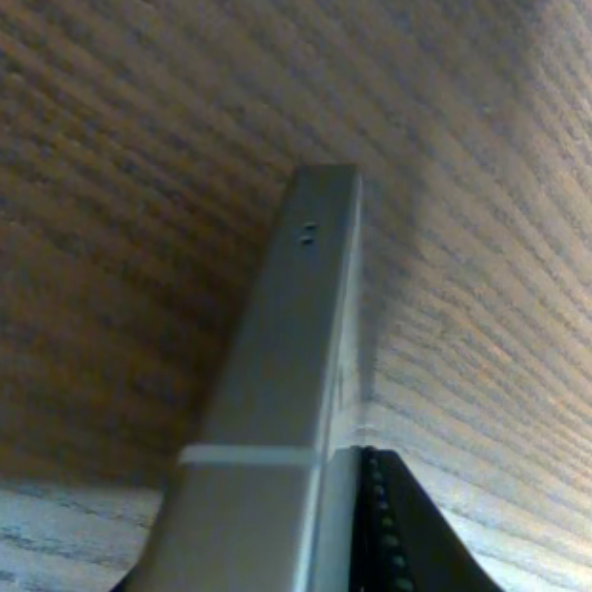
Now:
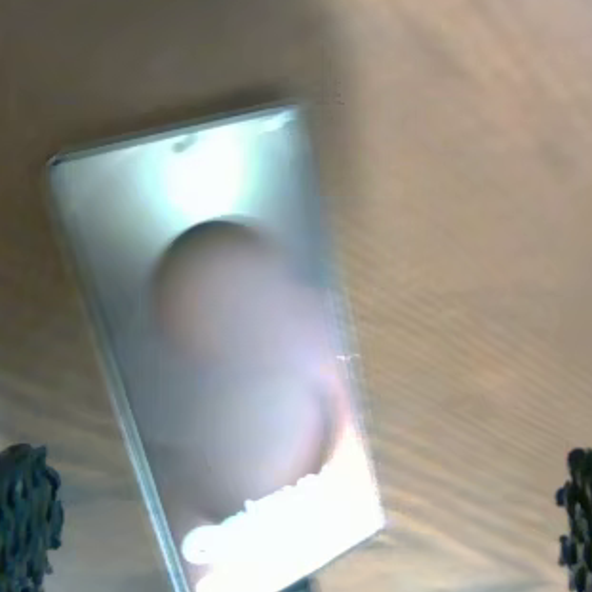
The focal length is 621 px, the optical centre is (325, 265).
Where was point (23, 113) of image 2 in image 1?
[186, 79]
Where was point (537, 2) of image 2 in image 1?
out of view
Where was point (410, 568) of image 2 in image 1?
out of view
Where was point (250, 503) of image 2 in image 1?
out of view
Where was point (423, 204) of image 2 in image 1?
out of view
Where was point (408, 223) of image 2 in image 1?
out of view
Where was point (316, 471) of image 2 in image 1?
out of view
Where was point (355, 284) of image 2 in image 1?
out of view
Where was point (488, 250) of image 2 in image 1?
out of view
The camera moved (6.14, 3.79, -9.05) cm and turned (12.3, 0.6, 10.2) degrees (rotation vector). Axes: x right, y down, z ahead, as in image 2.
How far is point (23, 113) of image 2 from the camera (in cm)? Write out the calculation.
In image 1: (186, 79)
Lens distortion: small
With the camera's turn undone = (186, 79) rotated by (-12.3, -0.6, -10.2) degrees = (166, 243)
Parallax in x = 166 - 23 = 143 px
Pixels from centre = 166 - 325 = -159 px
Depth = (focal length * move right - pixels from centre * move ahead) / parallax = (621 * 6.14 - (-159) * (-9.05)) / 143 = (3812.94 - 1438.95) / 143 = 2373.99 / 143 = 16.6 cm
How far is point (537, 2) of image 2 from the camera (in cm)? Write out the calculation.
In image 1: out of view, so can't triangulate
Depth by eye ≈ 26.4 cm
